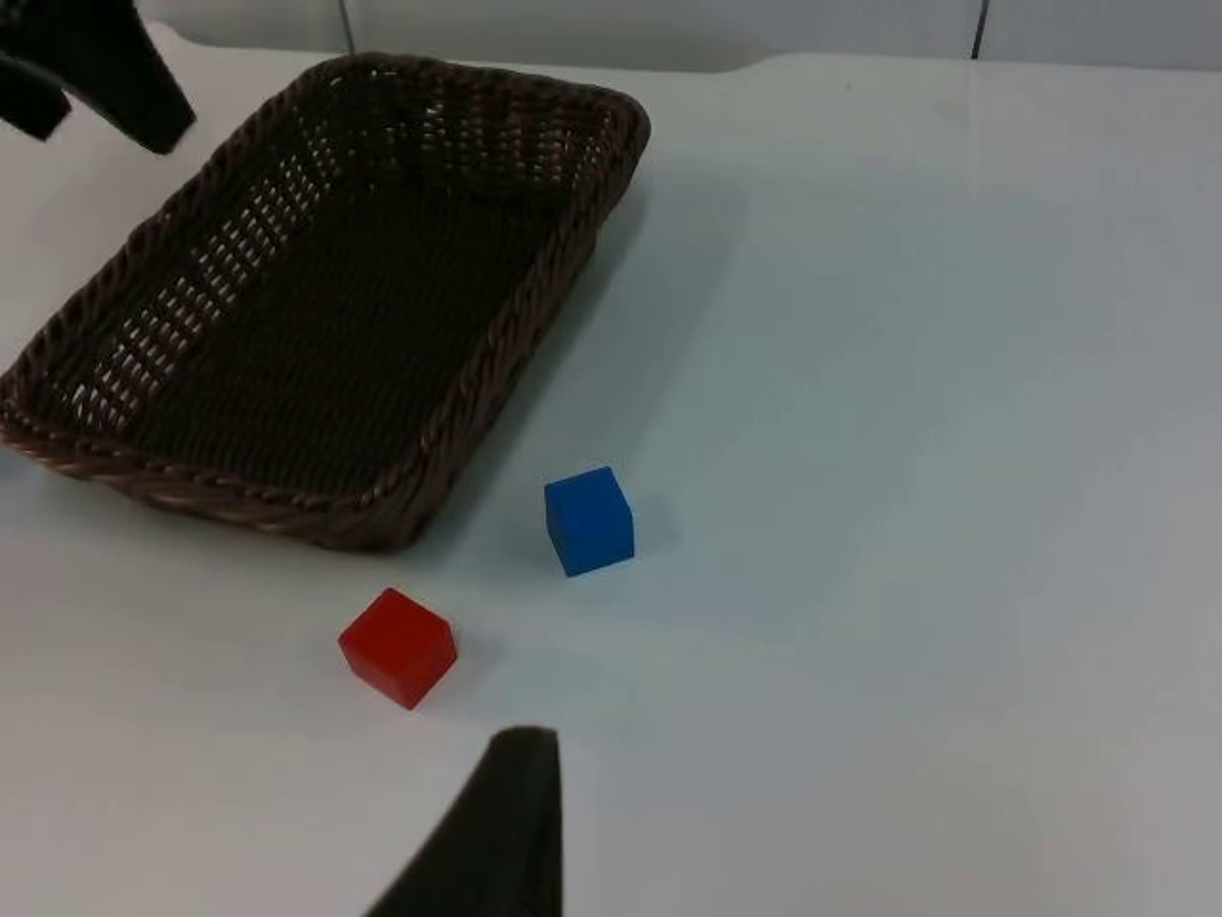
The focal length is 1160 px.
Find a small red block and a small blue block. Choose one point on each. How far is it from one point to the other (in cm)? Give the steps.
Small red block: pixel (398, 648), depth ≈ 43.0 cm
Small blue block: pixel (589, 522), depth ≈ 46.2 cm
Difference in the image plane ≈ 8.4 cm
Depth difference = 46.2 − 43.0 = 3.2 cm
Total distance = √(difference in the image plane² + depth difference²) = √(8.4² + 3.2²) = 9.0 cm
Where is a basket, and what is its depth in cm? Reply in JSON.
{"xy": [518, 365], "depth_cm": 51.5}
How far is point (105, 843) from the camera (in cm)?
41.4
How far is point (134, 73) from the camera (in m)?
0.442
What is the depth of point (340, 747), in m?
0.434
